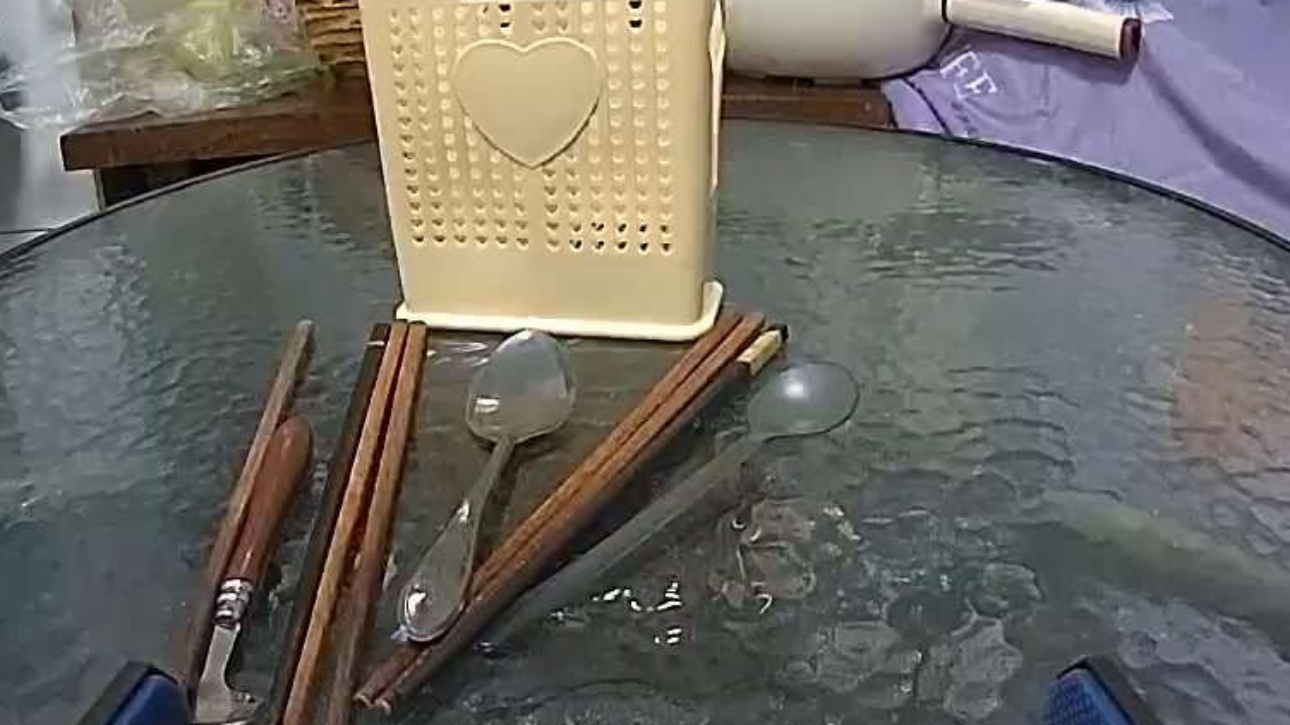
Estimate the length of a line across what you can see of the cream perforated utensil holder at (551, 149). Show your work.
Physical span ≈ 13.4 cm
Edge pixels: (378, 136), (716, 136)
Span in the image = 716 - 378 = 338 px
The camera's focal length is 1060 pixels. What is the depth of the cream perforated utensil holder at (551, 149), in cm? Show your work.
Depth = focal length * physical span / span in the image = 1060 * 13.4 / 338 = 42.0 cm
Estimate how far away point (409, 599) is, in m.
0.256
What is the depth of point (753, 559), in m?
0.284
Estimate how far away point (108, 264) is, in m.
0.547
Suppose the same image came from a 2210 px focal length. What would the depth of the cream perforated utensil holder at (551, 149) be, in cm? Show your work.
Depth = focal length * physical span / span in the image = 2210 * 13.4 / 338 = 87.6 cm
